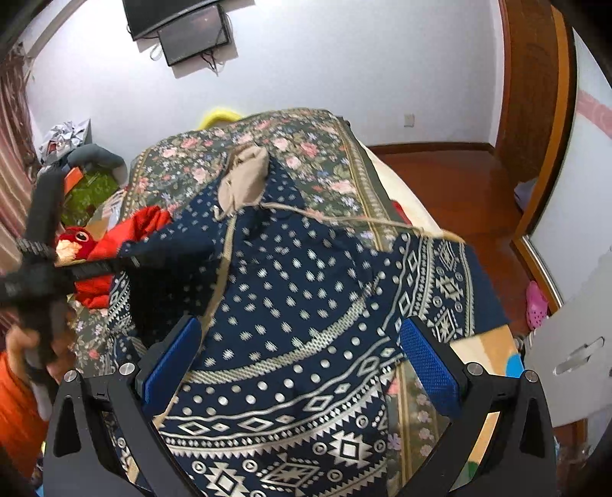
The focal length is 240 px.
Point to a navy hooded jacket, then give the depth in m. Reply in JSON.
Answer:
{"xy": [306, 290], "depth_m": 0.296}

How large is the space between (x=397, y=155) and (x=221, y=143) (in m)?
1.304

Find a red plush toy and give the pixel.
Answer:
(75, 240)

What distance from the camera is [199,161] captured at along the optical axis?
24.58 inches

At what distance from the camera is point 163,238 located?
0.357 meters

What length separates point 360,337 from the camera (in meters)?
0.231

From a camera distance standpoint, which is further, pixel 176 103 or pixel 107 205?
pixel 176 103

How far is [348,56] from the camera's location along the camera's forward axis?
3.342ft

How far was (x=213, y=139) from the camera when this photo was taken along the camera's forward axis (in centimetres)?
68.2

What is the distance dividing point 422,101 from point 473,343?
167.7 cm

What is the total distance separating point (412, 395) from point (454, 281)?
149 mm

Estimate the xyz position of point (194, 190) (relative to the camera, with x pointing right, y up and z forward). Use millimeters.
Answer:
(-292, 173, 604)

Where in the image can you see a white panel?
[574, 344]

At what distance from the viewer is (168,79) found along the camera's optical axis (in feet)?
3.316

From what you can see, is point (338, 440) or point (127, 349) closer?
point (338, 440)

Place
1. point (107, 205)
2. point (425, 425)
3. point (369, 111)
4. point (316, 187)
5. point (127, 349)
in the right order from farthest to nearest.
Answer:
point (369, 111) > point (107, 205) > point (316, 187) > point (127, 349) > point (425, 425)

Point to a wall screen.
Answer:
(191, 34)

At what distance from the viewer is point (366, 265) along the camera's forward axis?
0.284 m

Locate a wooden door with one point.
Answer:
(536, 95)

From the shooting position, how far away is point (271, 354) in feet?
0.758

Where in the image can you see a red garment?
[126,233]

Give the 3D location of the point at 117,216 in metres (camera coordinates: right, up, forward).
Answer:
(-0.569, 0.113, 0.579)

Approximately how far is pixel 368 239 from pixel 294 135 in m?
0.399
